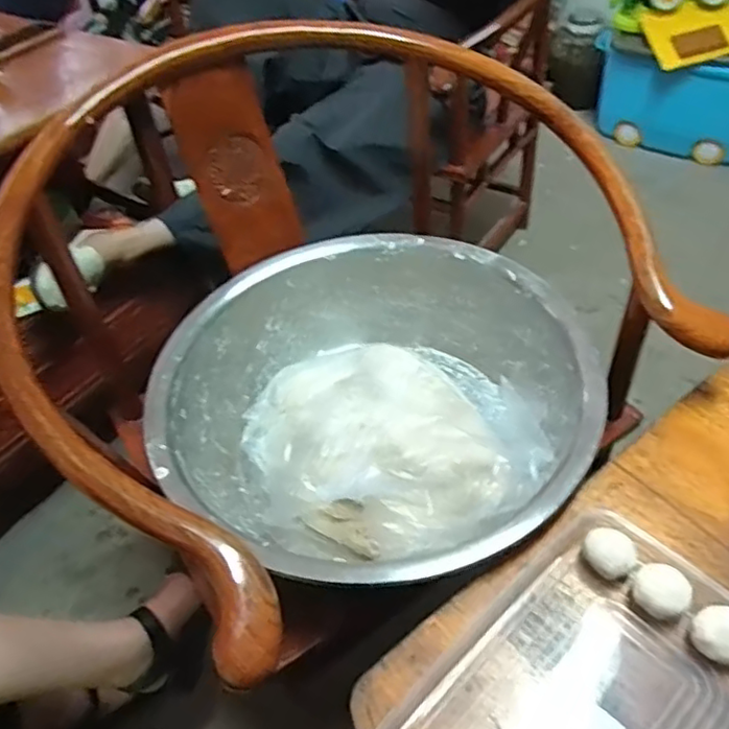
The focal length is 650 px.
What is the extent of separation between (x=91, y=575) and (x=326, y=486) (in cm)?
75.9

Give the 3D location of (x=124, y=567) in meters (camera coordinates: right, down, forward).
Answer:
(-0.436, 0.369, 1.178)

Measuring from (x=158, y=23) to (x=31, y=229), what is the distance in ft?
3.274

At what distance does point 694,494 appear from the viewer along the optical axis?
0.636m

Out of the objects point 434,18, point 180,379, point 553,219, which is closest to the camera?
point 180,379

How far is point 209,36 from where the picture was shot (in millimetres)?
780

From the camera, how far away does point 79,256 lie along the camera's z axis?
1.030 metres

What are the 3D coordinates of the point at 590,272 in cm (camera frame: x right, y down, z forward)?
(53.5, -21.9, 153.4)

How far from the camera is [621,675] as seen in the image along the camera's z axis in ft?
1.746

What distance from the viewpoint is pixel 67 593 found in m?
1.160

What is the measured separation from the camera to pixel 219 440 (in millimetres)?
831

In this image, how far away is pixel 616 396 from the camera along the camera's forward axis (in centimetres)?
78.9

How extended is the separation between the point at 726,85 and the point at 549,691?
1782 millimetres

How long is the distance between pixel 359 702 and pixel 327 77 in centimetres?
114.3

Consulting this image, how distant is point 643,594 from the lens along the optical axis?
54.8 centimetres

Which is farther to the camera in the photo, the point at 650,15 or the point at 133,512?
the point at 650,15

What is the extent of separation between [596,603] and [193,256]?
0.899 meters

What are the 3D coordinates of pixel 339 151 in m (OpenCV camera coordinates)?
(-0.046, -0.401, 1.224)

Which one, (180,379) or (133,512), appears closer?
(133,512)

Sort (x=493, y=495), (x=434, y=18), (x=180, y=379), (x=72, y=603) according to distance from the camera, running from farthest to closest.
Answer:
(x=434, y=18) > (x=72, y=603) > (x=180, y=379) > (x=493, y=495)

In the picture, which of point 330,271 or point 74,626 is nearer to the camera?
point 74,626

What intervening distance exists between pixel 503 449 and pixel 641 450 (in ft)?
0.468

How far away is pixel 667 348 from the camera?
1.295m
